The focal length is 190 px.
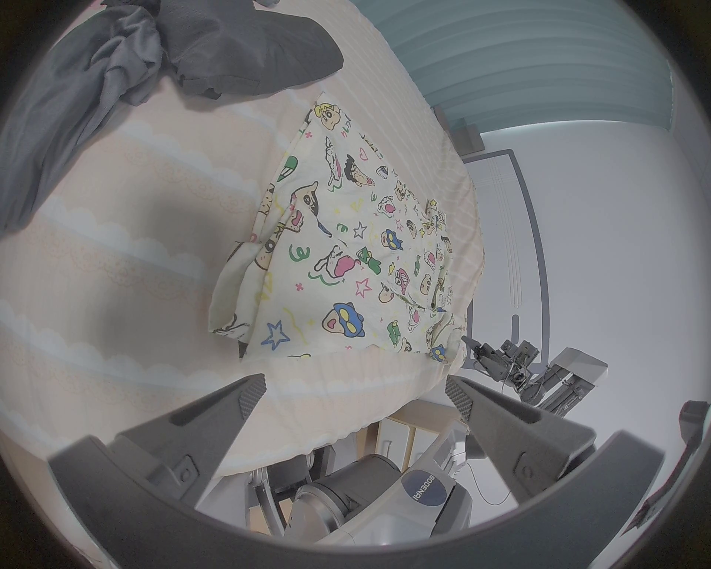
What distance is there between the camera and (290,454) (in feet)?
0.531

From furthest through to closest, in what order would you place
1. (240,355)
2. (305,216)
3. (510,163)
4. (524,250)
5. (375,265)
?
(510,163), (524,250), (375,265), (305,216), (240,355)

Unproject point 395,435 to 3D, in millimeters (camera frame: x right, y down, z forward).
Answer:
(201, 747, 799)

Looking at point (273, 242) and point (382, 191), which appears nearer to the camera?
point (273, 242)

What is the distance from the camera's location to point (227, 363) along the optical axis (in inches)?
4.93

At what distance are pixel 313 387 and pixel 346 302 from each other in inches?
3.87

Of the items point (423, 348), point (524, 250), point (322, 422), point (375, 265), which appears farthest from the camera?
point (524, 250)

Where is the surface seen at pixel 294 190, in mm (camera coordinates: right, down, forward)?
(-59, -92, 171)

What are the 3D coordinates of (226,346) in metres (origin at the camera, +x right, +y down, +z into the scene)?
(-0.098, 0.047, 0.126)

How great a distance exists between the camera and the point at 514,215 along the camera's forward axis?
3.157ft

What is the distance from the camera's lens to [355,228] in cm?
25.1

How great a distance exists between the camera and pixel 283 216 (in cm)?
14.7

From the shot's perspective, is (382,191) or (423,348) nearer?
(382,191)

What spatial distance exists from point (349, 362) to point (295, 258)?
0.482 feet

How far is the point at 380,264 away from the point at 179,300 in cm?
24.8

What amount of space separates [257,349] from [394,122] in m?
0.571

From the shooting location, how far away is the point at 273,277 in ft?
0.451

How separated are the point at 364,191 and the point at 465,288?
25.94 inches

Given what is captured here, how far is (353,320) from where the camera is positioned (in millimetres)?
214

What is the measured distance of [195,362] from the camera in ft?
0.351

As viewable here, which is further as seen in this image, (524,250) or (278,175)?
(524,250)

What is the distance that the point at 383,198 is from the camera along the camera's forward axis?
313mm

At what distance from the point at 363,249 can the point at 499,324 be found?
1016 millimetres
